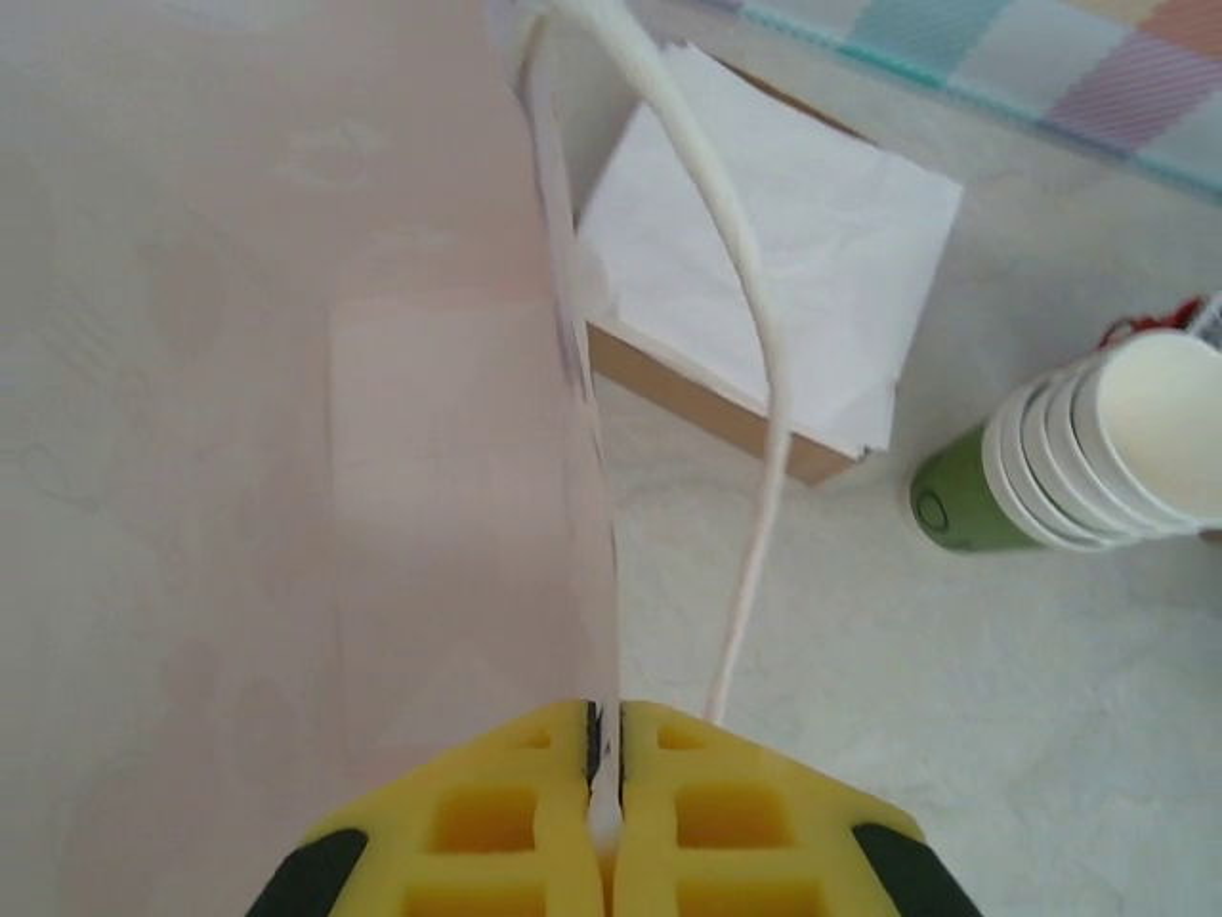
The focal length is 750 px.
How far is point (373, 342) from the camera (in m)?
0.337
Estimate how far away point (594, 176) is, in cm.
50.0
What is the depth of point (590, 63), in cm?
52.5
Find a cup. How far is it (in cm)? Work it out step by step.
Pixel: (1148, 405)
Endpoints: (1146, 333), (1146, 516)
Span in pixels = 516 - 333 = 183 px
Actual span ≈ 8.2 cm
Distance from the camera = focal length × actual span / span in pixels = 750 × 8.2 / 183 = 33.6 cm
